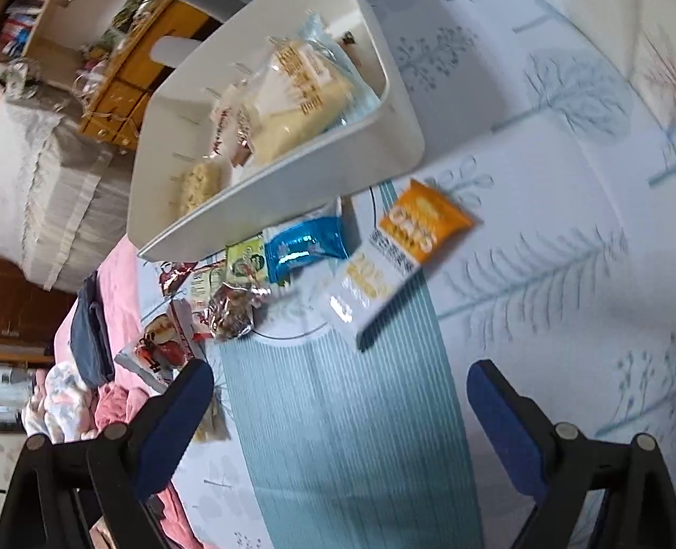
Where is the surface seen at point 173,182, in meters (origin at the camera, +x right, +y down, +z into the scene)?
(-0.210, -0.117, 0.366)

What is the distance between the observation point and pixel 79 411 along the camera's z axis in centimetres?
82.8

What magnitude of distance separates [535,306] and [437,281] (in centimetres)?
7.1

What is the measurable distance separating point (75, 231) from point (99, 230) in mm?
153

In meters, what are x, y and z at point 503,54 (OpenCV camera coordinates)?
(0.139, -0.185, 0.202)

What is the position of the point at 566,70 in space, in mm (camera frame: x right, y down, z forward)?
(181, -162, 172)

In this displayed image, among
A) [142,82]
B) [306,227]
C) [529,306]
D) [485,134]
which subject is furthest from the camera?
[142,82]

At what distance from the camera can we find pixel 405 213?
21.6cm

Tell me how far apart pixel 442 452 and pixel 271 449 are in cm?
16.9

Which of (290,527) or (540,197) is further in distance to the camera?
(290,527)

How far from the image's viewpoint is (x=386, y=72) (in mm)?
154

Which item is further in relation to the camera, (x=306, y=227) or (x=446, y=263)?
(x=306, y=227)

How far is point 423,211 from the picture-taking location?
0.21 m

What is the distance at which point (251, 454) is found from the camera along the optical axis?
0.30 m

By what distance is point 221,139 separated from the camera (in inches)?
14.59

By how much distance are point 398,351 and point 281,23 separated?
37.2 cm

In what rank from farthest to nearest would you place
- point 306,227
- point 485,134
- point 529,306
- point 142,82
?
point 142,82
point 306,227
point 485,134
point 529,306

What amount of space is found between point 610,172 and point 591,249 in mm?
59

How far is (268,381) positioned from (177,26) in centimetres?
113.4

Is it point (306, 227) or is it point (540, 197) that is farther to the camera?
point (306, 227)

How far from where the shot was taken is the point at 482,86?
21.2 cm

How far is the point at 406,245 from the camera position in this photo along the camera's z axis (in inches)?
8.44

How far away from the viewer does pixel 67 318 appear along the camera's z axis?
124.1 centimetres
